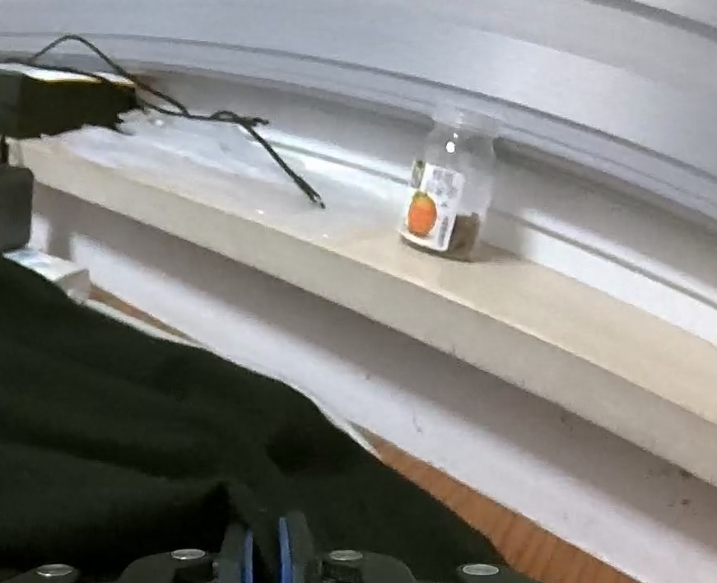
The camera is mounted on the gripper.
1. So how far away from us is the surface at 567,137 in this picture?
348 millimetres
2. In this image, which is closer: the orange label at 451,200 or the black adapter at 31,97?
The orange label
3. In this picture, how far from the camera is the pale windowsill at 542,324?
286 millimetres
